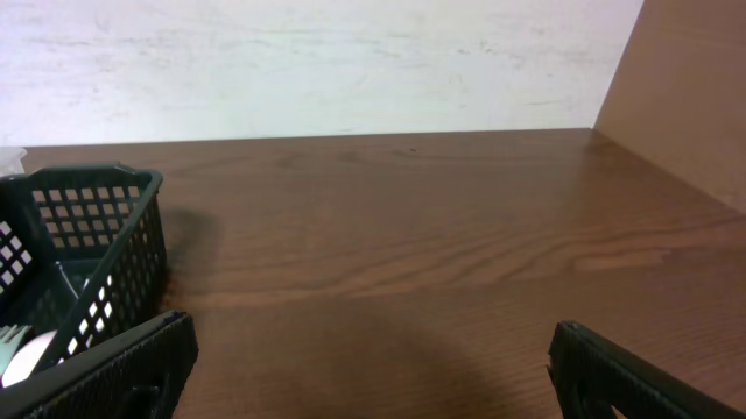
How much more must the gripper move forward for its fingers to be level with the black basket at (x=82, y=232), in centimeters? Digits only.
21.3
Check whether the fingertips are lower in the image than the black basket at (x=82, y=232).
yes
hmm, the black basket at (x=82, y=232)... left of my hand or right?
left
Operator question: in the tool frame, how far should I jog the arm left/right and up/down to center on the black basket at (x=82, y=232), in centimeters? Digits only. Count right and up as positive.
[-25.1, -8.3]
